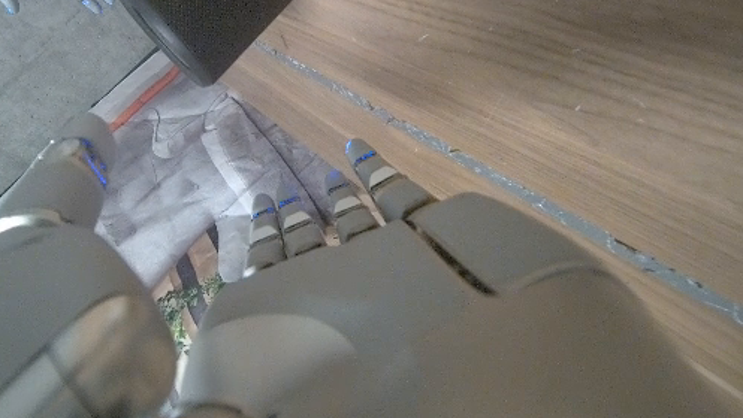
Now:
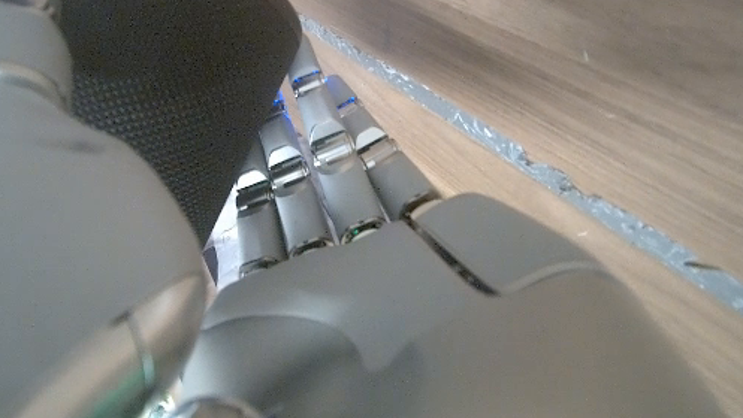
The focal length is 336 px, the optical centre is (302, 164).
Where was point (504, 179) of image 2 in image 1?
[371, 122]
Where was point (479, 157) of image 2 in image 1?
[355, 110]
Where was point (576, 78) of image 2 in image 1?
[357, 50]
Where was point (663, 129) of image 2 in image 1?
[394, 71]
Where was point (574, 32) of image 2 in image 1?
[343, 26]
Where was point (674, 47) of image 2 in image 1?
[372, 29]
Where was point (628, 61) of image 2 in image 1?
[365, 38]
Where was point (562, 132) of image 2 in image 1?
[371, 83]
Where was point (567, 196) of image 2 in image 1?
[395, 124]
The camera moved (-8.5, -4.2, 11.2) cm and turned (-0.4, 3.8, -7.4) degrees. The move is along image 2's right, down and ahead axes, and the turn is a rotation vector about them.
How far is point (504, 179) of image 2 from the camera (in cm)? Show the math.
In image 1: (371, 122)
Lens distortion: small
Without the rotation = (371, 122) rotated by (0.4, -3.8, 7.4) degrees = (353, 128)
Shift in x = 353 - 504 = -151 px
Pixels from centre = 353 - 302 = 51 px
Depth = (focal length * move right - pixels from centre * move ahead) / shift = (336 * (-8.5) - 51 * 11.2) / (-151) = (-2856 - 571.2) / (-151) = -3427.2 / (-151) = 22.7 cm
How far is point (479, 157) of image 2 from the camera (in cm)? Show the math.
In image 1: (355, 110)
Lens distortion: small
Without the rotation = (355, 110) rotated by (0.4, -3.8, 7.4) degrees = (339, 114)
Shift in x = 339 - 479 = -140 px
Pixels from centre = 339 - 302 = 37 px
Depth = (focal length * move right - pixels from centre * move ahead) / shift = (336 * (-8.5) - 37 * 11.2) / (-140) = (-2856 - 414.4) / (-140) = -3270.4 / (-140) = 23.4 cm
